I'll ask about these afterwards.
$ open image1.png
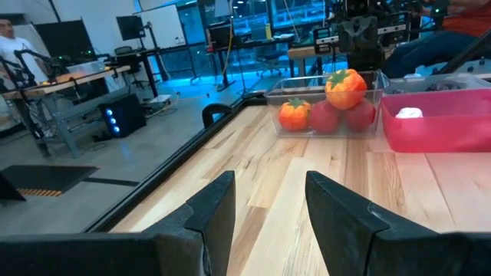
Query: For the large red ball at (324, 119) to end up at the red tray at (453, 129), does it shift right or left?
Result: Right
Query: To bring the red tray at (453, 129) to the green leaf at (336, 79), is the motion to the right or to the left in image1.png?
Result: Left
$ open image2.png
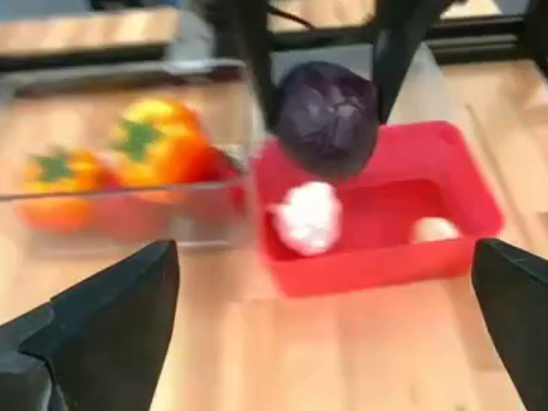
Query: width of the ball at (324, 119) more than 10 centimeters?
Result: No
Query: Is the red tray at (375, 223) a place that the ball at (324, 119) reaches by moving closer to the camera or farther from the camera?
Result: Farther
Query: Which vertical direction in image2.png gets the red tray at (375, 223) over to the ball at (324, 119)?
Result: Up
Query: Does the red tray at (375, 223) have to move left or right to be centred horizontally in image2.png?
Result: Left
